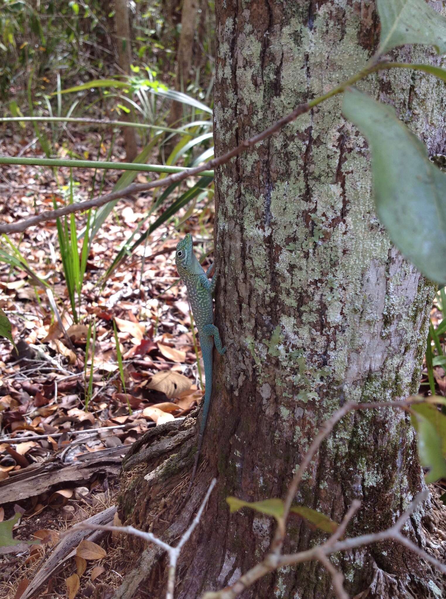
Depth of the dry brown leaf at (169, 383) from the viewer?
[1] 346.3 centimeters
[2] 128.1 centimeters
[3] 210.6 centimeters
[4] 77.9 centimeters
4
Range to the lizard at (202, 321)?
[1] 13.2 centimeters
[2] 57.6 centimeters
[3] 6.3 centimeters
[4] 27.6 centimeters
2
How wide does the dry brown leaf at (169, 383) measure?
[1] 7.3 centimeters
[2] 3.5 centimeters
2
